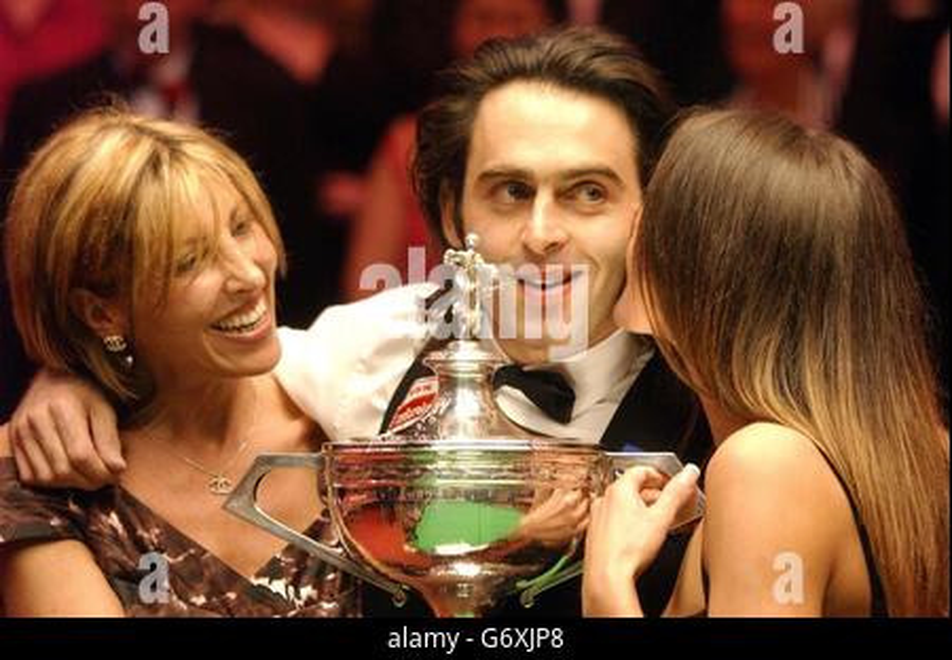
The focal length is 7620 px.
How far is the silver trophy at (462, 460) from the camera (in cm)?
554.8
